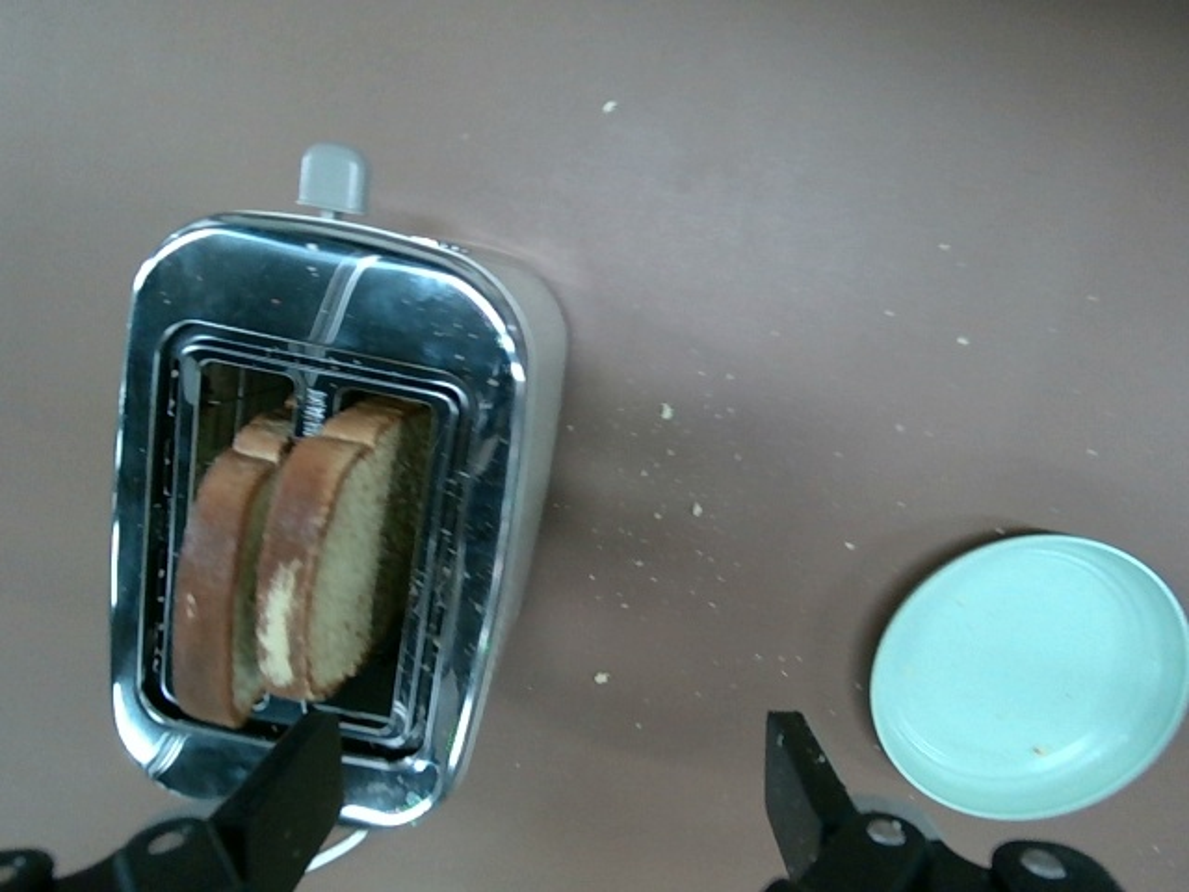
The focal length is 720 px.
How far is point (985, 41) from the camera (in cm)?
39.2
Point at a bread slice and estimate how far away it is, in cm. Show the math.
Location: (216, 673)
Edge pixels: (209, 721), (240, 431)
Size in pixels = √((240 − 209)² + (721 − 431)²) = 292 px
Real size ≈ 10.3 cm
Depth = focal length × real size / size in pixels = 720 × 10.3 / 292 = 25.4 cm
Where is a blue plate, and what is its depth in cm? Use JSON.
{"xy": [1030, 679], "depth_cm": 47.0}
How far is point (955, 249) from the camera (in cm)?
41.7
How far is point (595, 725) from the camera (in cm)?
49.4
